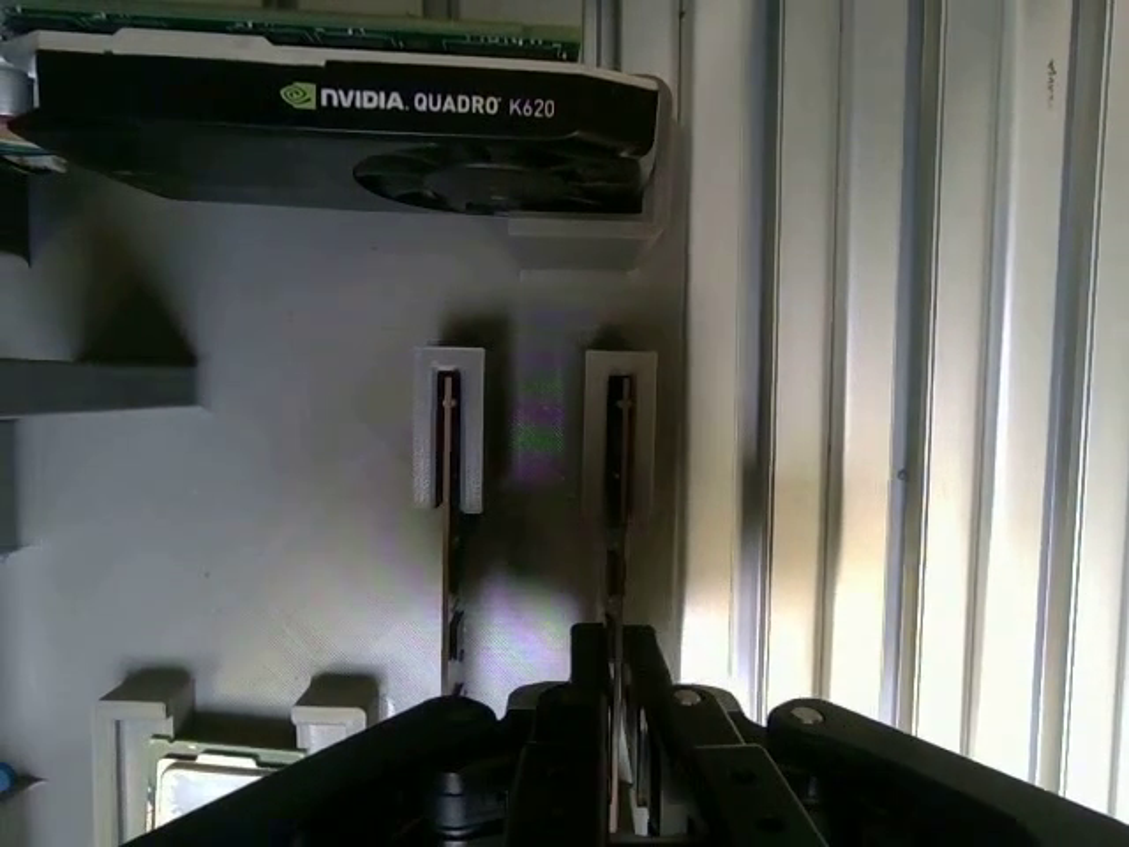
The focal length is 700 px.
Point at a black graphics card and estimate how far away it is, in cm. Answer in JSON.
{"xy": [186, 115], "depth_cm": 9.2}
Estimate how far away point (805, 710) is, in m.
0.11
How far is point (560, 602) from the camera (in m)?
0.17
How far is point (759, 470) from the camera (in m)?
0.17
